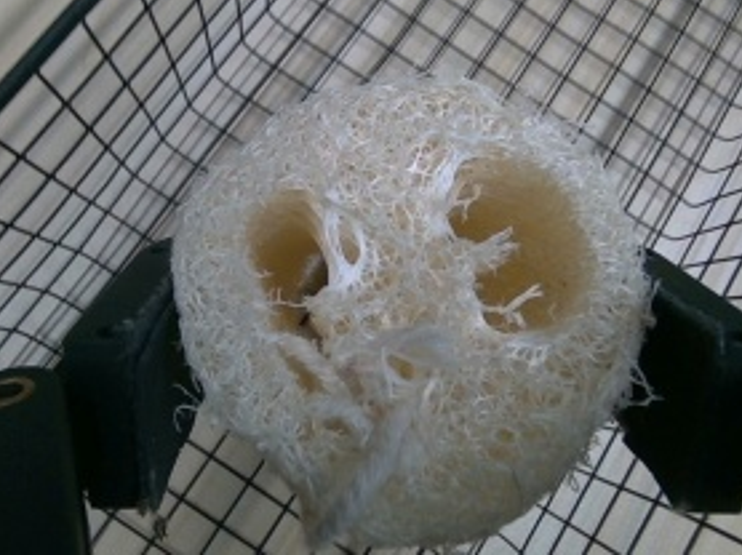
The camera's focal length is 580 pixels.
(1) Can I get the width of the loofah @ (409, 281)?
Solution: 49 millimeters
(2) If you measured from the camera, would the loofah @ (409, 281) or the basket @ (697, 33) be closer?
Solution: the loofah
